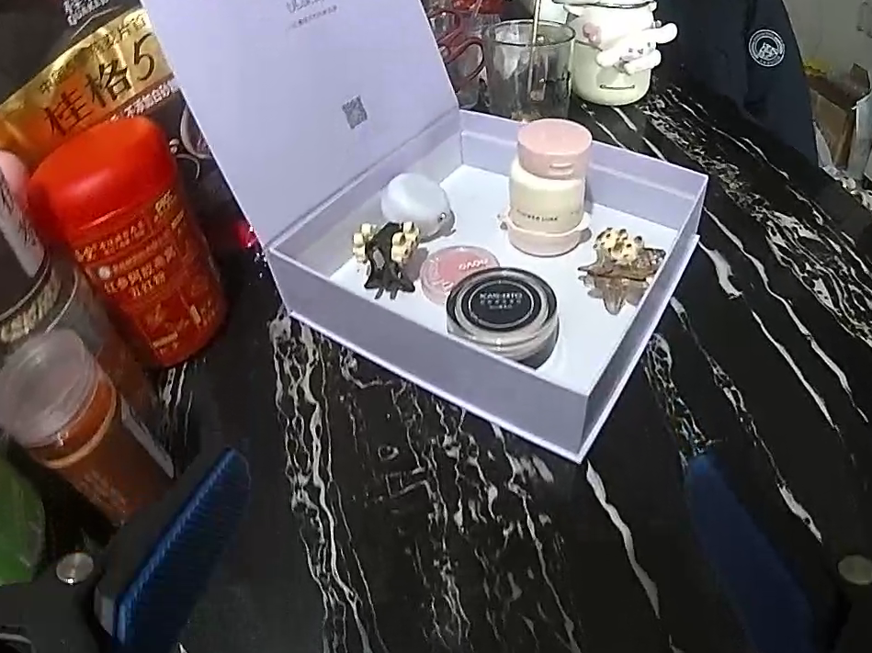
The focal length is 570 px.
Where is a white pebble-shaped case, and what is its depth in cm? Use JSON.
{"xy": [414, 205], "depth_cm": 40.3}
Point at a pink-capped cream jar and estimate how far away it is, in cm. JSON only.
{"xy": [549, 185], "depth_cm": 37.0}
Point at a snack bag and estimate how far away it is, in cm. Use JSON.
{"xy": [91, 63], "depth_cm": 29.6}
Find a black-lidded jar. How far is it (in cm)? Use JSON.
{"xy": [503, 309], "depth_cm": 33.2}
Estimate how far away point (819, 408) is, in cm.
29.7
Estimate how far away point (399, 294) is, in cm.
39.2
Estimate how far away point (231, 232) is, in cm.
43.1
